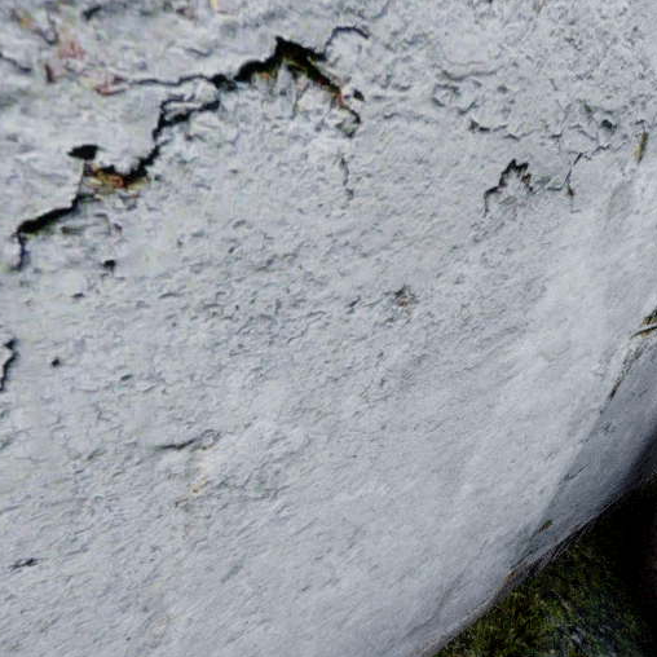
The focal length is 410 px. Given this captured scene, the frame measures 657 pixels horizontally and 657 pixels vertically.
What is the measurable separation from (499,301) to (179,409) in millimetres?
1457

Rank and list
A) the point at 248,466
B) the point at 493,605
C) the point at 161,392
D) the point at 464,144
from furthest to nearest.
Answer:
1. the point at 493,605
2. the point at 248,466
3. the point at 464,144
4. the point at 161,392

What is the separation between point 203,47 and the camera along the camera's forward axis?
82 centimetres

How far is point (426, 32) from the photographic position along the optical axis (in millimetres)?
1055

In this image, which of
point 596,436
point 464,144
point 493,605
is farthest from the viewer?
point 493,605

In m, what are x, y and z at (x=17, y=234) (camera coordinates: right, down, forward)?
(-0.63, -0.19, 0.83)

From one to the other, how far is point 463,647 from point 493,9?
5877 millimetres

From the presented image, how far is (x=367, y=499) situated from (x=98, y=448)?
4.66ft

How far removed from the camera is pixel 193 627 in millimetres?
1933

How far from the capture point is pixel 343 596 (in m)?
2.65

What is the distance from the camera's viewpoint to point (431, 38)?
3.51 ft

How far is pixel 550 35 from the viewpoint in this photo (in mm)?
1276

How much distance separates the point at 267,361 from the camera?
4.47ft

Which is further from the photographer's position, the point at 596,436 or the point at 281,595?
the point at 596,436

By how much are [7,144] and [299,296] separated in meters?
0.78

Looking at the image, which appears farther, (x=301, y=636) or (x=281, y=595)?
(x=301, y=636)

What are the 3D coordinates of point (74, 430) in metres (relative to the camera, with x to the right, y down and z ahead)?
(-0.68, 0.26, 1.13)

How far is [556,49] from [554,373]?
6.42ft

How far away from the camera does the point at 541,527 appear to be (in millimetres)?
4583

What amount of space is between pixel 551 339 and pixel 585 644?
188 inches

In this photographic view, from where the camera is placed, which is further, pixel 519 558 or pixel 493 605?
pixel 493 605

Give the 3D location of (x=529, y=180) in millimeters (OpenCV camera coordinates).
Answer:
(796, -591, 1592)

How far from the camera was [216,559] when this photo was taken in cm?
177
